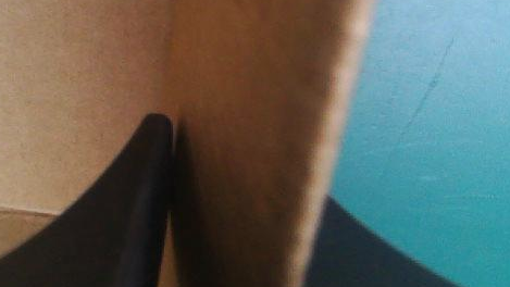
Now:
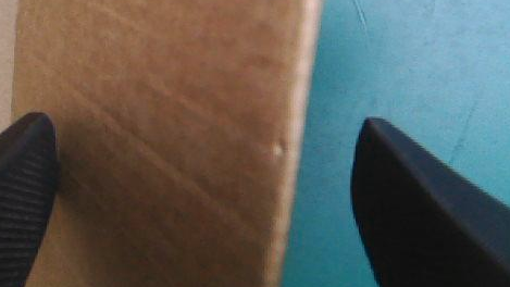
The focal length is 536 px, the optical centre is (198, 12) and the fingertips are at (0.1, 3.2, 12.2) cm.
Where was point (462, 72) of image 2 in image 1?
[440, 11]
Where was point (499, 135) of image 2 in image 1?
[473, 72]
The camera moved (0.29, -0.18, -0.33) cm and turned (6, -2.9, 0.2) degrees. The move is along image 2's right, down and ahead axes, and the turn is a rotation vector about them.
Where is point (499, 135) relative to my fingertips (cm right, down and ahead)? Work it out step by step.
In image 1: (473, 72)
Lens distortion: small
Without the rotation = (473, 72) rotated by (-6, 2.9, -0.2) degrees = (514, 131)
Parallax in x = 514 − 499 = 15 px
Pixels from centre = 514 − 198 = 316 px
Depth = (focal length × move right − pixels from centre × move ahead) ÷ parallax = (536 × 0.29 − 316 × (-0.33)) ÷ 15 = (155.44 − (-104.28)) ÷ 15 = 259.72 ÷ 15 = 17.3 cm
Right of the camera = (x − centre x) × depth ÷ focal length = (499 − 198) × 17.3 ÷ 536 = 9.7 cm
Down from the camera = (y − centre y) × depth ÷ focal length = (135 − 12) × 17.3 ÷ 536 = 4.0 cm
Offset = (right, down, depth) − fingertips = (9.7, 4.0, 17.3) − (0.1, 3.2, 12.2) = (9.6, 0.8, 5.1) cm
If I closed now, would that point be between the fingertips? no
